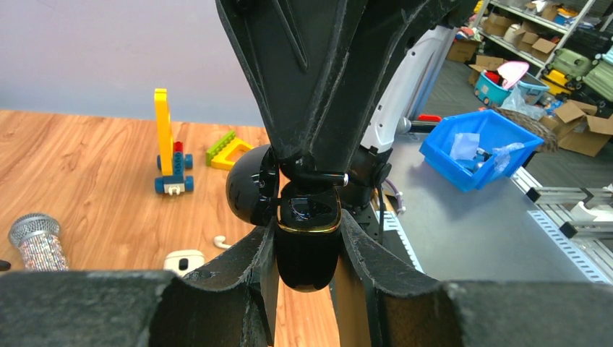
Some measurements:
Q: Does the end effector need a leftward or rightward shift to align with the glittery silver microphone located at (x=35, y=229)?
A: left
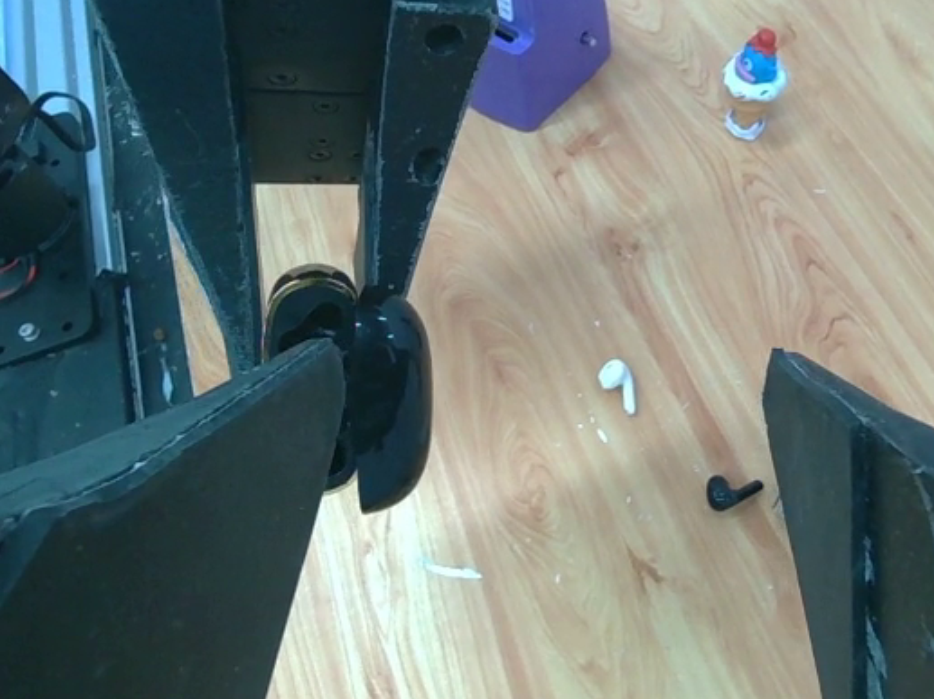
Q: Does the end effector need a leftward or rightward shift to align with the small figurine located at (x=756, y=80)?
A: right
